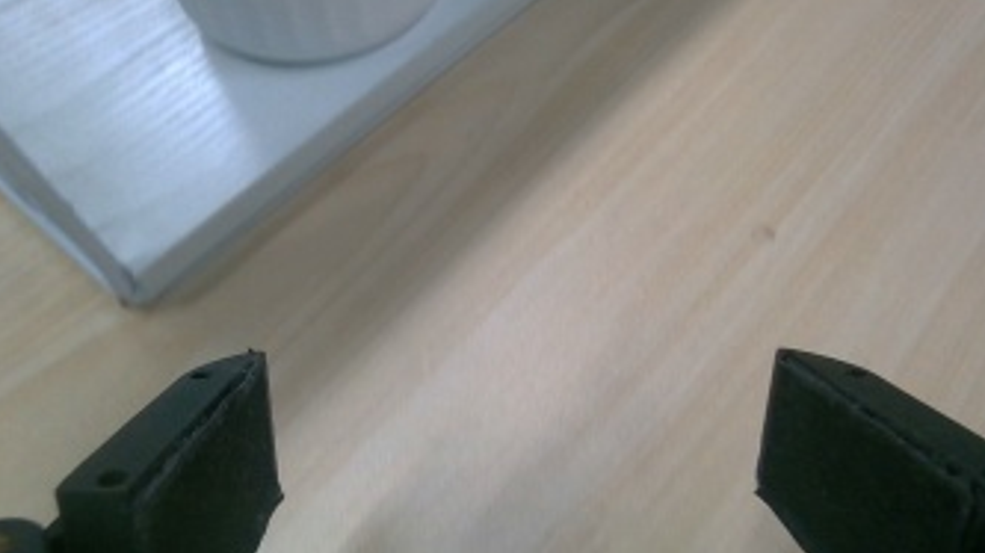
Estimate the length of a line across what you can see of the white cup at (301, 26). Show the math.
Physical size ≈ 6.2 cm
Endpoints: (199, 26), (406, 26)
Apparent size = 406 - 199 = 207 px
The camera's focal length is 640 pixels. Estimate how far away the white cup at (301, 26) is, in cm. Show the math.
Distance = focal length · physical size / apparent size = 640 · 6.2 / 207 = 19.2 cm
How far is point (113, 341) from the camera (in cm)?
15.7
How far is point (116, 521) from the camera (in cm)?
6.2
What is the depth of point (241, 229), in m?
0.169
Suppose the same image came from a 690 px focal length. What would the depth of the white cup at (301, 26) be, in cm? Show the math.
Distance = focal length · physical size / apparent size = 690 · 6.2 / 207 = 20.7 cm
